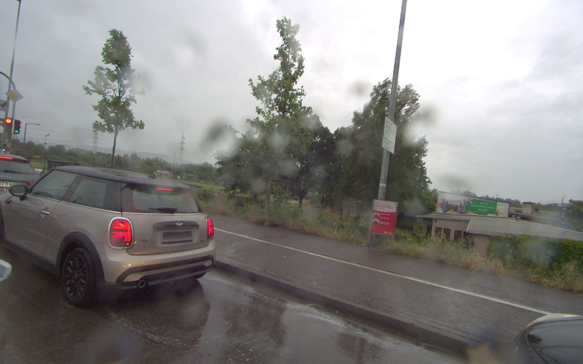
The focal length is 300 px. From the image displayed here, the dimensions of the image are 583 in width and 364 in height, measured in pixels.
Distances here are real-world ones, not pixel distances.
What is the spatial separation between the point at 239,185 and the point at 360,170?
16719 millimetres

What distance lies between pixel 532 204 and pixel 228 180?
5157 centimetres

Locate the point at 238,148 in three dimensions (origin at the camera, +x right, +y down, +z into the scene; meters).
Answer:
(-8.76, -6.44, 48.26)

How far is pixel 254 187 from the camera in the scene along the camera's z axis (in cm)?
4694

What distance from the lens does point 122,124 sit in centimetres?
1700

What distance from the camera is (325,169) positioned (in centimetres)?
3836

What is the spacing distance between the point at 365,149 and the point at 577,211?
232ft

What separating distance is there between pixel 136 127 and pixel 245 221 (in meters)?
11.0

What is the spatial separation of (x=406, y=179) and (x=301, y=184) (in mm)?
14804

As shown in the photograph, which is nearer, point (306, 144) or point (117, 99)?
point (306, 144)

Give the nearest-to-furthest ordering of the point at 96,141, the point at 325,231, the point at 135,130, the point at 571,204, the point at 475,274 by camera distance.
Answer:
the point at 475,274
the point at 325,231
the point at 135,130
the point at 96,141
the point at 571,204

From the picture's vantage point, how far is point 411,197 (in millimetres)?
47414

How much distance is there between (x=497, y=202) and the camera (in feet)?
156

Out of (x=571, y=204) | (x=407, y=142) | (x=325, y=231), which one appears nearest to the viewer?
(x=325, y=231)

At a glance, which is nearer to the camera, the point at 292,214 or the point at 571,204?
the point at 292,214

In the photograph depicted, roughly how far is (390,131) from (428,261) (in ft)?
10.7

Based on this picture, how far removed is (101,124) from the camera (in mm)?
17305

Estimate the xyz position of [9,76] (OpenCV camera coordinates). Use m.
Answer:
(-21.37, -8.24, 22.61)

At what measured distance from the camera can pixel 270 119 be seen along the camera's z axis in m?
10.8

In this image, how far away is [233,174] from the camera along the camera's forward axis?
41.9 m

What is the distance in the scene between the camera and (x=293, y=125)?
10.5 m

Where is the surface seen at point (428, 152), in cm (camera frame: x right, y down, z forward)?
(2335, -625, 5162)

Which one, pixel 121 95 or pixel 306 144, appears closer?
pixel 306 144
